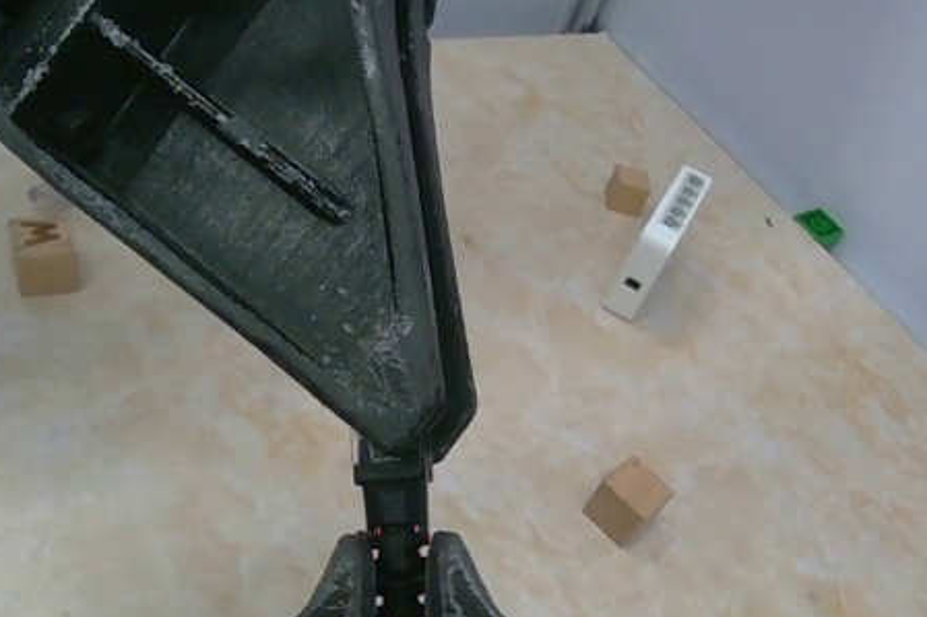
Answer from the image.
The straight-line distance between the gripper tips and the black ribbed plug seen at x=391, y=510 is 1.4 centimeters.
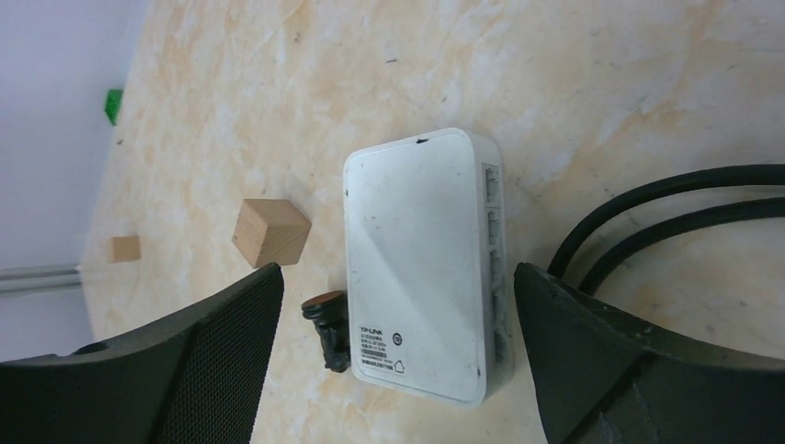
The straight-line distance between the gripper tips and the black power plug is 7.4 centimeters.
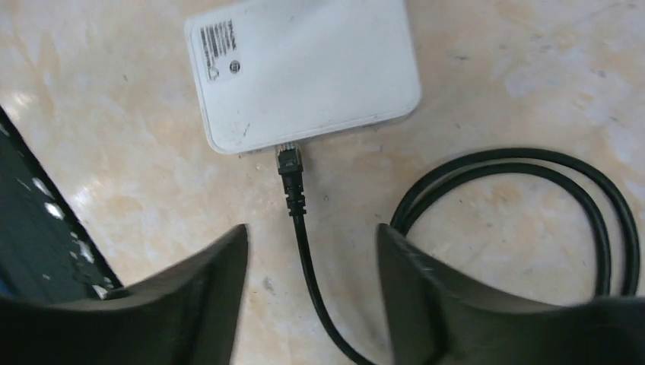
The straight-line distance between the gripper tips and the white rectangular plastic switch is 7.4 centimeters.
